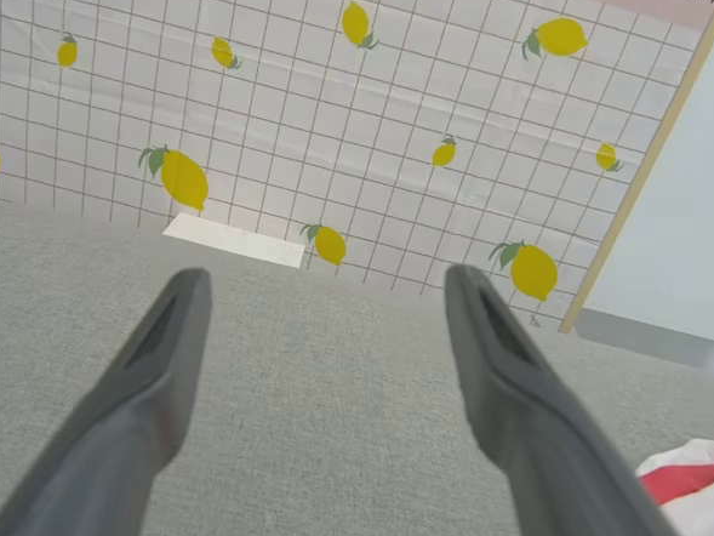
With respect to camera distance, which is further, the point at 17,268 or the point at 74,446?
the point at 17,268

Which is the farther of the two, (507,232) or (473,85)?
(507,232)

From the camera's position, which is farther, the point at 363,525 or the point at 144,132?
the point at 144,132

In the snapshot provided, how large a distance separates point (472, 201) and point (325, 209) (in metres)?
0.230

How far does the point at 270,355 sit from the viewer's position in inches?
13.52

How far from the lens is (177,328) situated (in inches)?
3.52

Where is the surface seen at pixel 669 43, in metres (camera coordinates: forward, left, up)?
(0.834, -0.428, 0.311)

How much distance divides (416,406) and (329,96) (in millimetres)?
630

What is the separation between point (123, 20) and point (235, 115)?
0.211m

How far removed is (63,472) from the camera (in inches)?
2.58

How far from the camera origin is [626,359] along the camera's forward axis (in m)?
0.478

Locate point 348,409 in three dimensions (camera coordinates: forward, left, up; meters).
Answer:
(0.321, 0.006, -0.075)

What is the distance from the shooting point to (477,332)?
0.091 metres

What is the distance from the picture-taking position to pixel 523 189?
3.051ft

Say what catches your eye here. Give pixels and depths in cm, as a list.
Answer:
- lemon-patterned panel (257, 73): 85.2 cm

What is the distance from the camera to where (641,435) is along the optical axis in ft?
1.238

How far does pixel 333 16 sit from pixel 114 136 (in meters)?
0.389

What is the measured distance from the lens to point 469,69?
851 mm
